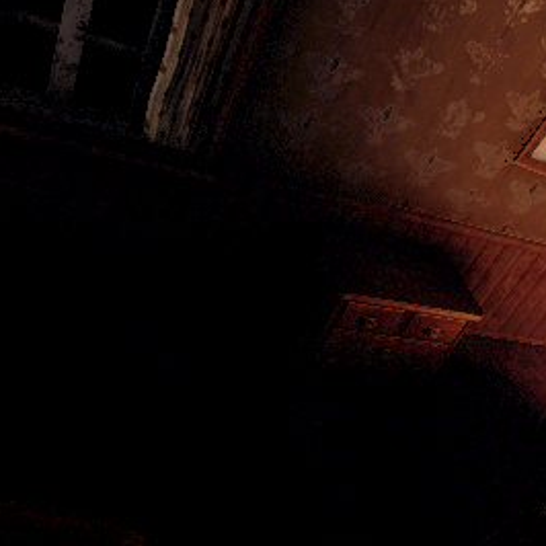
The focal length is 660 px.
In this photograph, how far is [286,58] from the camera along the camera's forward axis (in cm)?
322

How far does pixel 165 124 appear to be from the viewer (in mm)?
3265

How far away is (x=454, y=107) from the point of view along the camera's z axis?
3.58 metres

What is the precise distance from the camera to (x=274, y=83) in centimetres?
329

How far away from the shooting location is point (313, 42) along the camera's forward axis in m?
3.19

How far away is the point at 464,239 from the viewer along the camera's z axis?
13.7 feet

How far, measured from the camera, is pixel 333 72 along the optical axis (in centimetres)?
331

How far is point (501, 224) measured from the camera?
4.22 metres
